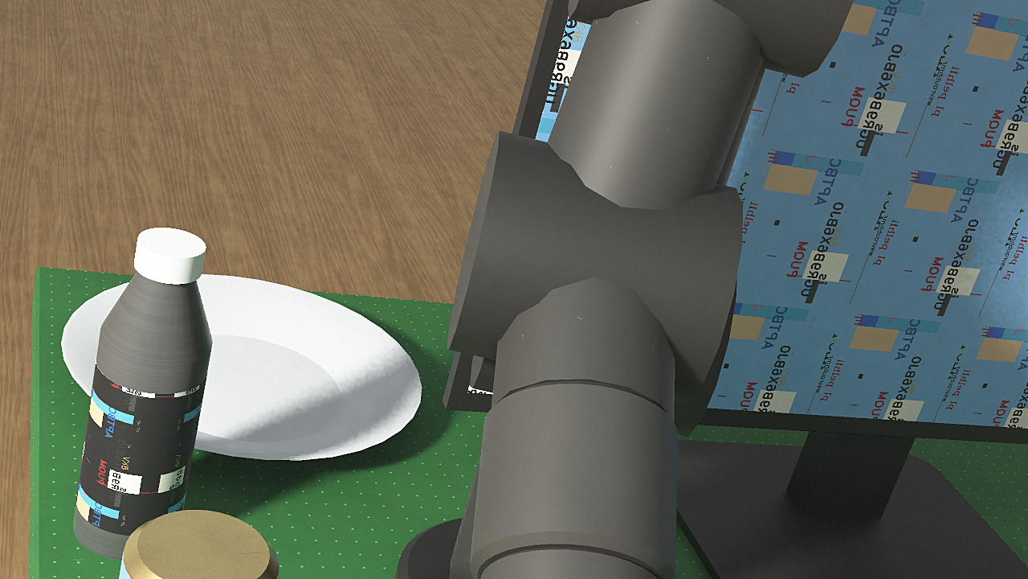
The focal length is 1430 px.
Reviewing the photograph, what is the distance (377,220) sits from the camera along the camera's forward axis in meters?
2.934

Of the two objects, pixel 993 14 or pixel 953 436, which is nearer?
pixel 993 14

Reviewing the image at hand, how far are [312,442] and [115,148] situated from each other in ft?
7.489

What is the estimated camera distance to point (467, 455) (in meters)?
0.842

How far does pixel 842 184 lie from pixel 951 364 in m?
0.150

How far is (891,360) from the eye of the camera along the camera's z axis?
802 mm

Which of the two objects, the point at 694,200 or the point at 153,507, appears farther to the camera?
the point at 153,507

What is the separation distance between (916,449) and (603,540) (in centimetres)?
58.9

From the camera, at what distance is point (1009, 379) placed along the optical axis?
83.5cm

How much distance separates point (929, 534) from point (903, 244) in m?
0.210

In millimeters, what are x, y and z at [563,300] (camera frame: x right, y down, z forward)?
(18, 4, 515)

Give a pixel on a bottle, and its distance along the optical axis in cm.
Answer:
(144, 395), 64.3 cm

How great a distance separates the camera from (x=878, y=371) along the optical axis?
80.3 centimetres

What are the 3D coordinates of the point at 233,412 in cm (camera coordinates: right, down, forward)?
(-16.0, 7.0, 81.4)

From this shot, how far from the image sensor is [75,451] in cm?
75.1

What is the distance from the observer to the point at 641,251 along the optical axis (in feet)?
1.707

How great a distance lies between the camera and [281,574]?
2.303ft

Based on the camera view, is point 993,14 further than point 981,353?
No
